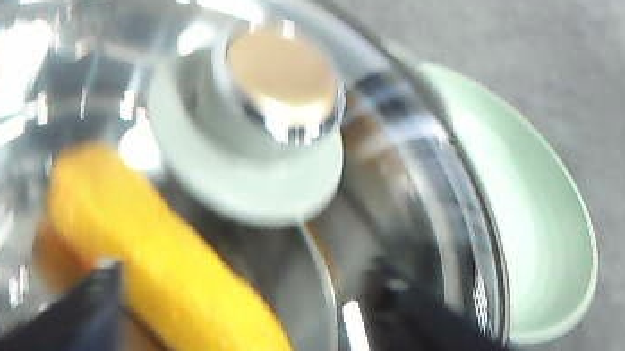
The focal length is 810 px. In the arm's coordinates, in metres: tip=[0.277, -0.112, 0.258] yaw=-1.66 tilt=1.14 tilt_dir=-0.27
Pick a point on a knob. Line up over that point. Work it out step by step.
Knob: pixel (280, 90)
Spot straight below the gripper: below the picture
Gap right in the picture ≈ 0.031 m
Gap up in the picture ≈ 0.104 m
Picture right, in the arm's axes = (cos(yaw), sin(yaw)) = (cos(-1.66), sin(-1.66)) = (-0.089, -0.996)
Picture up, in the arm's axes = (-sin(yaw), cos(yaw)) = (0.996, -0.089)
Move = gap right * picture right + gap up * picture up = 0.031 * (-0.089, -0.996) + 0.104 * (0.996, -0.089) = (0.101, -0.040) m
Goal = tip + move = (0.277, -0.112) + (0.101, -0.040) = (0.378, -0.152) m
Distance to move = sqrt(0.101^2 + (-0.040)^2) = 0.109 m
Lined up to begin with (within 0.02 m)? 0.109 >= 0.02, so no
